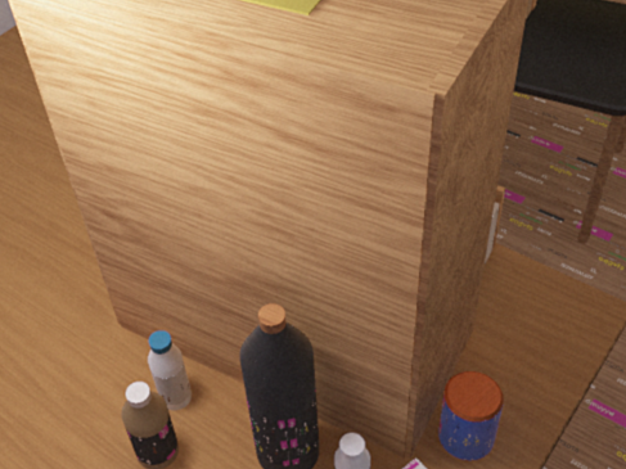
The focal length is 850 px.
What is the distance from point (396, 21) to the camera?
2.579ft

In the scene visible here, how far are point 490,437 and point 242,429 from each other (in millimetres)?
338

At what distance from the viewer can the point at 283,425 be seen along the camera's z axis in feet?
3.463

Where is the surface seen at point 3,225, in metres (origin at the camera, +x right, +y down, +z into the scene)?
(-0.554, -0.016, 1.496)

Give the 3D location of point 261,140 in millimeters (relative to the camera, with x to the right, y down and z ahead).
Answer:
(-52, -94, 857)

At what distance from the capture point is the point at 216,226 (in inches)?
39.59

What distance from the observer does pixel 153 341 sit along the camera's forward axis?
1.144 m

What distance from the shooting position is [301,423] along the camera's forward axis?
1.066 meters

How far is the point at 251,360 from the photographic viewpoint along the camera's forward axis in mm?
991

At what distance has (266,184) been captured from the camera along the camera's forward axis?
903 mm

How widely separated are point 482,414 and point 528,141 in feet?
5.253

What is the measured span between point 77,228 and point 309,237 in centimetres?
68.9

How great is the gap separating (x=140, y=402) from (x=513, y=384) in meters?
0.532

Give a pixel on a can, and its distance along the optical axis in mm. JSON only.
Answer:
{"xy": [469, 415], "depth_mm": 1095}

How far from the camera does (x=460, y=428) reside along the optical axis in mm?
1115
